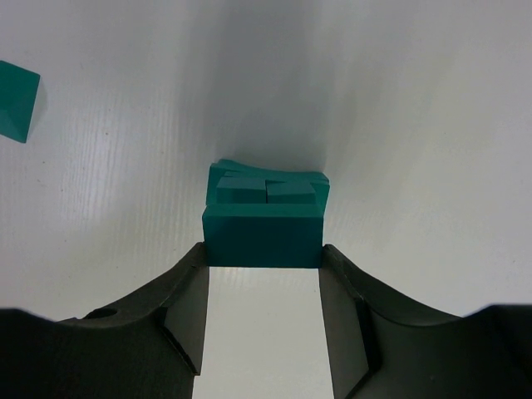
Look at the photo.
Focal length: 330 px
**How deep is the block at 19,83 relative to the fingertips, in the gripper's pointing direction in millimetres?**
Approx. 111 mm

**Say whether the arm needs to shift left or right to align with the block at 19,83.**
Left

